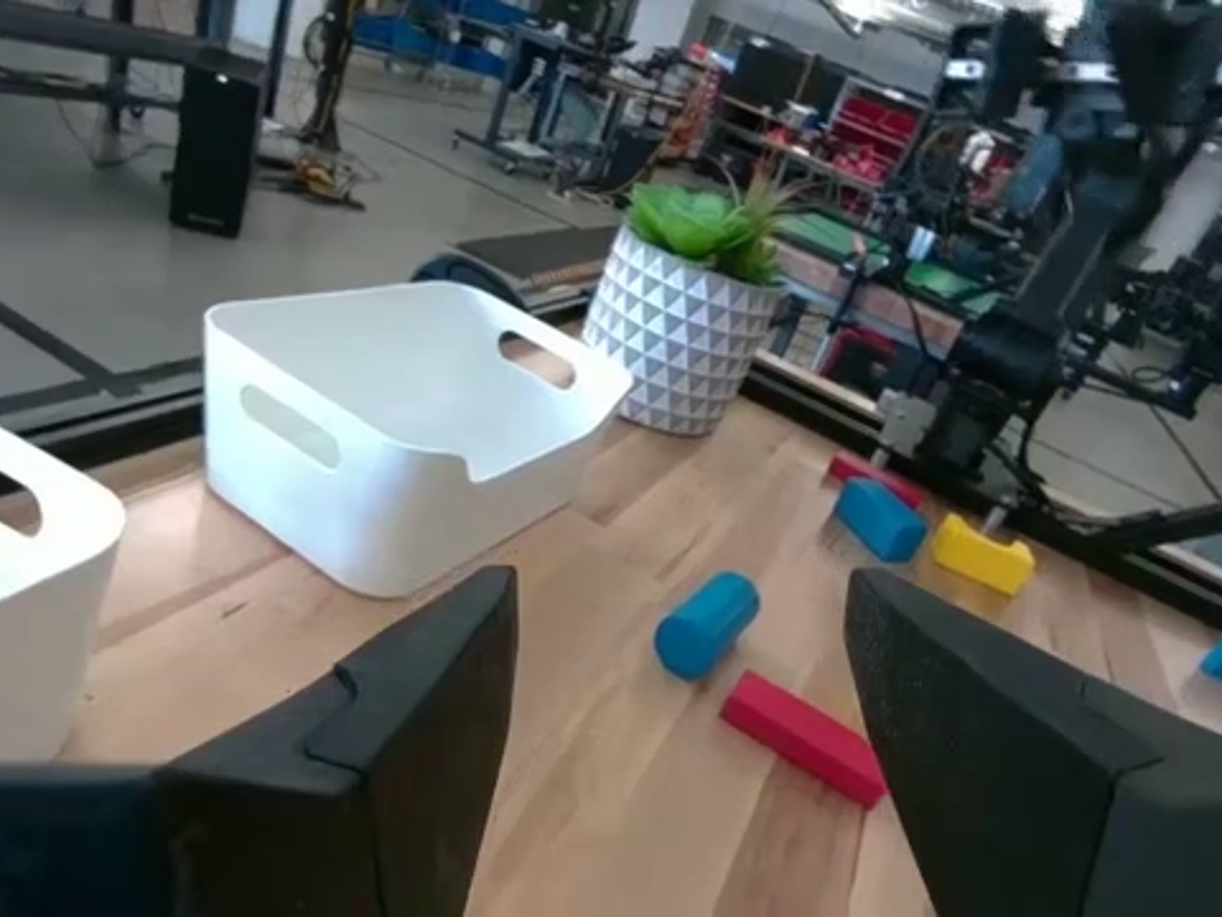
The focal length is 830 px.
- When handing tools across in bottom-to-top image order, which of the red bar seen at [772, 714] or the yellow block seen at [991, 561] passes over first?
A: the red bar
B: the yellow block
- A
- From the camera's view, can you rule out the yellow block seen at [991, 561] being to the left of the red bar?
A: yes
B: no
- A
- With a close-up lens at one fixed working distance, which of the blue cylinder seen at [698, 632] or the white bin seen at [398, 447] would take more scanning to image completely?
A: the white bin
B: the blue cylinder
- A
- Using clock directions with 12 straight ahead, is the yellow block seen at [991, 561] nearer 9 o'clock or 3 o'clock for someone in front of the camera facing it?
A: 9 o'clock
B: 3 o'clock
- A
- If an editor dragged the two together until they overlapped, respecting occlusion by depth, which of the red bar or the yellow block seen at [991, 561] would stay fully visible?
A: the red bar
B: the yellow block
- A
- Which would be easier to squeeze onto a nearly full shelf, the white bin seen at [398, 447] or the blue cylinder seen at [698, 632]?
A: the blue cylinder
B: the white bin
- A
